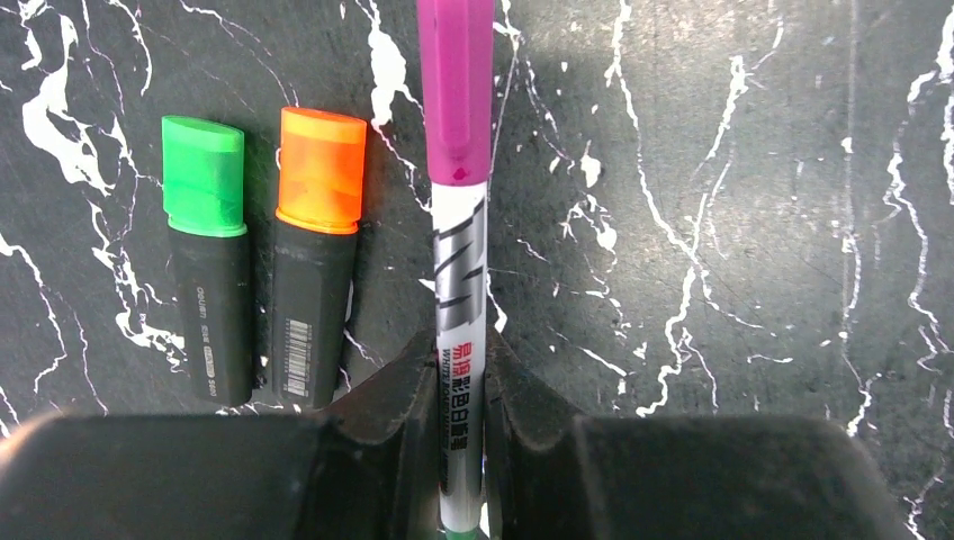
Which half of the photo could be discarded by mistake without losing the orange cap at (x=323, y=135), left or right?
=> Right
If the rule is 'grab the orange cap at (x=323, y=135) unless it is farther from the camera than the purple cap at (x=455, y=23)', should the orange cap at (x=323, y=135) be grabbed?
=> No
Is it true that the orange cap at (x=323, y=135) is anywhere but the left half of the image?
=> No
